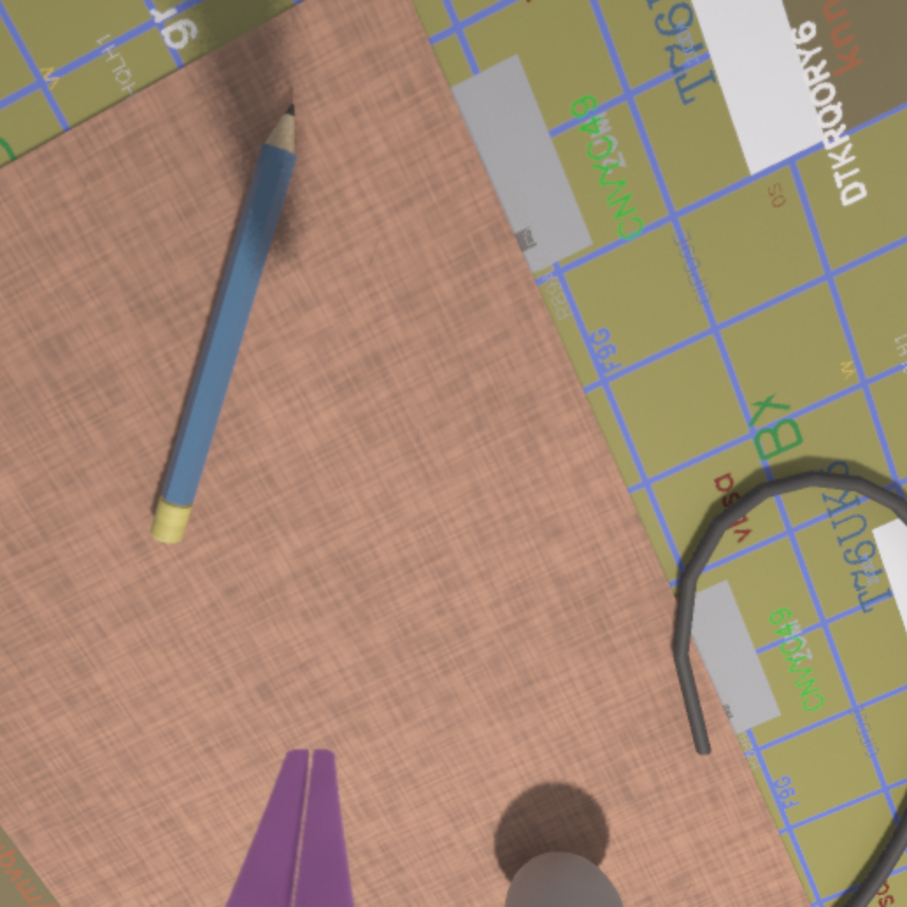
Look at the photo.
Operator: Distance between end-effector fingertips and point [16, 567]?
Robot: 15.2 cm.
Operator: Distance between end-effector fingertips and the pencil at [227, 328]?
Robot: 12.8 cm.
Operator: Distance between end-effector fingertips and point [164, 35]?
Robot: 19.9 cm.
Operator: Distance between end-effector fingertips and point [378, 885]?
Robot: 17.6 cm.
